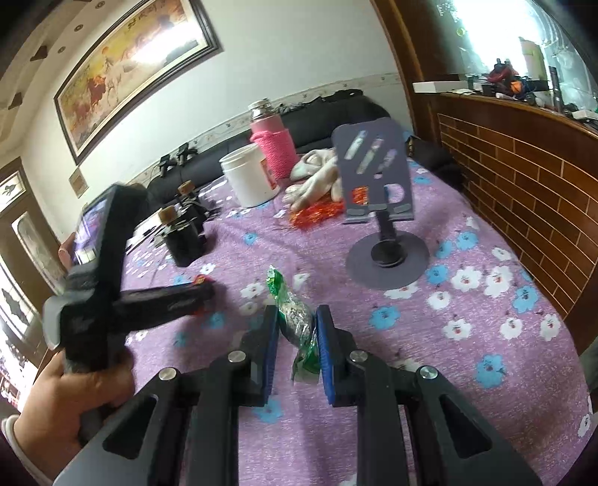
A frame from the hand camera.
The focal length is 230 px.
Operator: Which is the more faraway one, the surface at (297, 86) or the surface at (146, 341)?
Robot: It's the surface at (297, 86).
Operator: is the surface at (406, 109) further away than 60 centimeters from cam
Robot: yes
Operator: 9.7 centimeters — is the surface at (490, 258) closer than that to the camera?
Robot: no
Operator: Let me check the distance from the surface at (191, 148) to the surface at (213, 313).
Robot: Looks like 172.8 centimeters.
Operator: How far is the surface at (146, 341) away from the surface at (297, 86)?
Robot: Best guess: 165.8 centimeters.
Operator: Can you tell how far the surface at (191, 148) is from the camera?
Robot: It's 152.6 centimeters away.
